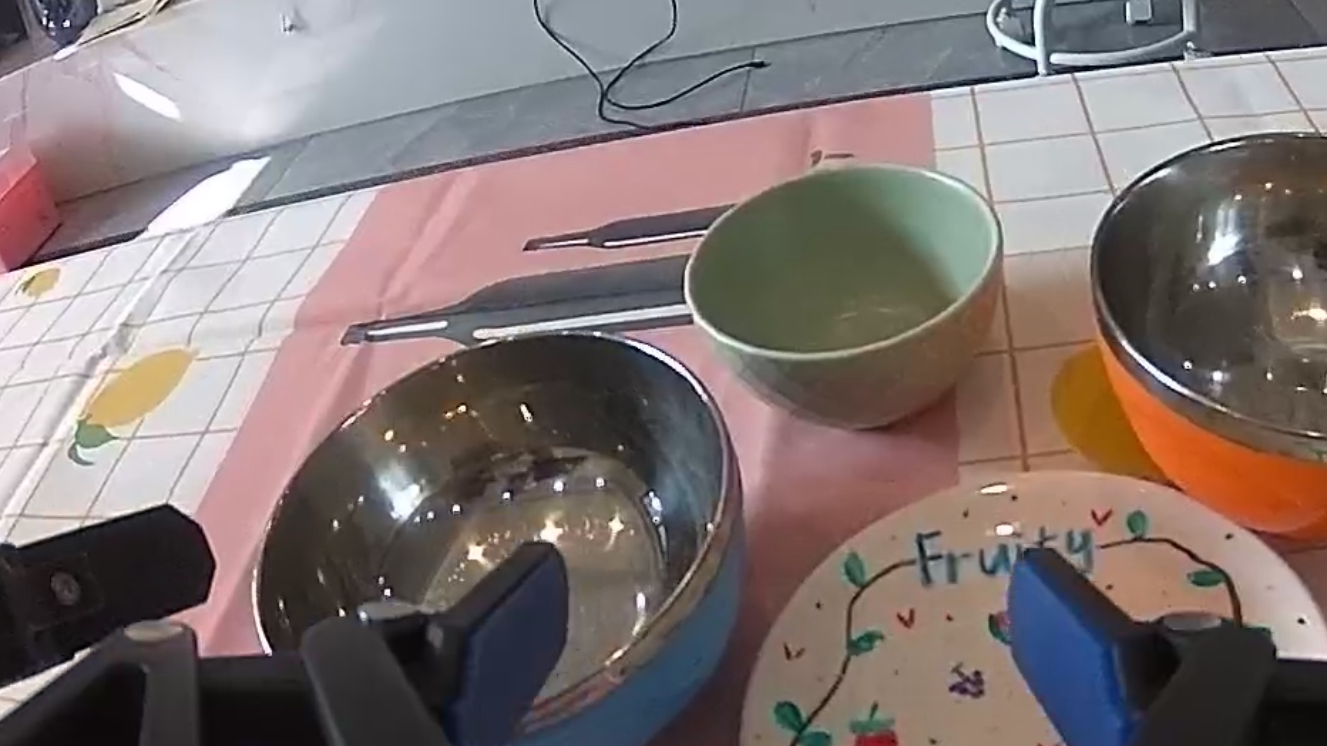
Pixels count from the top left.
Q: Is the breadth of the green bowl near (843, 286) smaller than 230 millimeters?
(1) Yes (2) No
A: (1) Yes
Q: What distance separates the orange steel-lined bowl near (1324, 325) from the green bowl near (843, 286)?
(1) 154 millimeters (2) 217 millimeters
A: (1) 154 millimeters
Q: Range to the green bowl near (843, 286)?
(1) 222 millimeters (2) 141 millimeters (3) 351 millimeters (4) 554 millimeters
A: (3) 351 millimeters
